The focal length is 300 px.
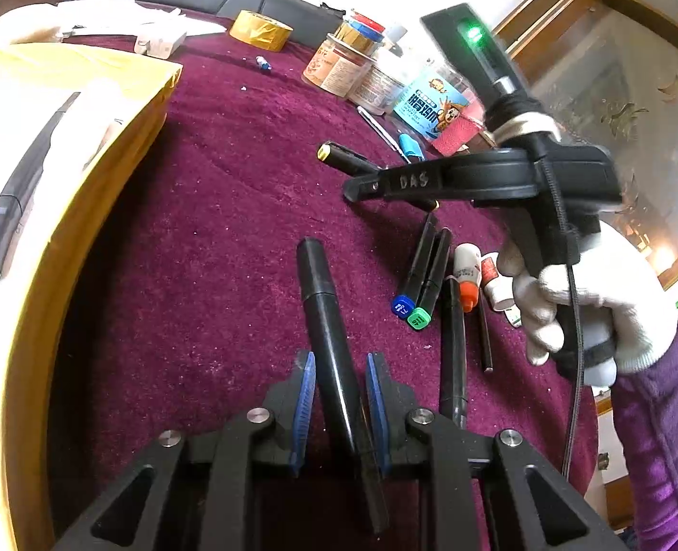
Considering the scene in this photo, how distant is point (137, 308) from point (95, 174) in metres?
0.054

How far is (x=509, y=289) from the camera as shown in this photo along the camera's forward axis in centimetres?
26.0

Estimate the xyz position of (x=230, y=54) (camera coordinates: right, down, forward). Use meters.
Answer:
(-0.144, -0.298, 0.295)

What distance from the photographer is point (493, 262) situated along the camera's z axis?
0.915 feet

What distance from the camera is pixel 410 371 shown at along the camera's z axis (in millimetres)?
162

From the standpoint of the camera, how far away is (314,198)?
0.204m

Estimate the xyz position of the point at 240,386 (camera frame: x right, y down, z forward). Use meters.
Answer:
(-0.038, 0.043, 0.105)

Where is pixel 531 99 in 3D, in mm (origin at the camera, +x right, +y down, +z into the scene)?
(78, -73, 85)

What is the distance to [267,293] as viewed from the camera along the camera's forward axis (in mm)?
138

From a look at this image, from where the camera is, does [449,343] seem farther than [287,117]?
No

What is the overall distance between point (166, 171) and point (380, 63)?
38.2cm

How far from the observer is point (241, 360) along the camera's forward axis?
0.366ft

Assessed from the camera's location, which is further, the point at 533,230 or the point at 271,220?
the point at 271,220

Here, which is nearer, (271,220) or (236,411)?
(236,411)

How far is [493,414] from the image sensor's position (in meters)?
0.185

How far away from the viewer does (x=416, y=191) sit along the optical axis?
121 mm

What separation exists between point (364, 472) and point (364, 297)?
0.104 meters

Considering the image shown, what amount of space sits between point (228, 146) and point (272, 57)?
0.319 meters

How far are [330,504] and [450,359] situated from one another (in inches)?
4.65

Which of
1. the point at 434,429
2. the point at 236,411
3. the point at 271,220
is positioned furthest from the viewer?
the point at 271,220

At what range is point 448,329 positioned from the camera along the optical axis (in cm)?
19.5

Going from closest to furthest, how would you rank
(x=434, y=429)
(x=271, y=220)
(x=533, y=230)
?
(x=434, y=429) < (x=533, y=230) < (x=271, y=220)

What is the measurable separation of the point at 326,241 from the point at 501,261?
4.15 inches
